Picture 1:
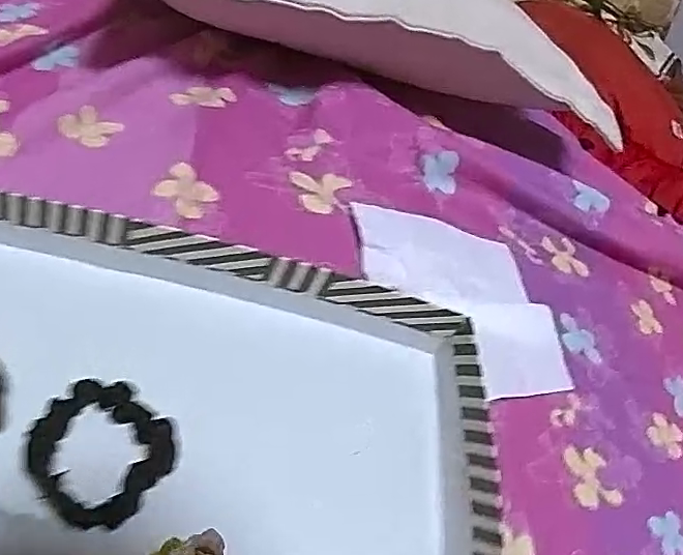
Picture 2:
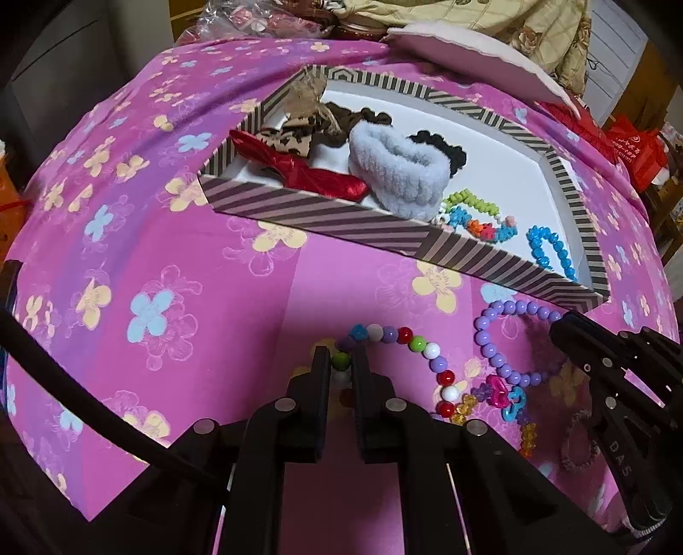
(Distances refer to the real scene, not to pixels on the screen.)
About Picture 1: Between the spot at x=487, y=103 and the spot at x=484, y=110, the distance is 0.019 m.
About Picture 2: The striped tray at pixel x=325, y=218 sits 0.152 m from the camera.
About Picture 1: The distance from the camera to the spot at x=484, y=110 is 0.579 m.
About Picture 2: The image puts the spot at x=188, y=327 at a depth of 0.137 m.
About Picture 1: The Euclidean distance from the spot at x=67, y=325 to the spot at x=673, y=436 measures 0.418 m.
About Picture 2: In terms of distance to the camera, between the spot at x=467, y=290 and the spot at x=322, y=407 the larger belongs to the spot at x=467, y=290.
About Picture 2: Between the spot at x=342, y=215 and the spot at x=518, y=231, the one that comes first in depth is the spot at x=342, y=215.
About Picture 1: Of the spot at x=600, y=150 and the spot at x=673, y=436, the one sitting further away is the spot at x=600, y=150.
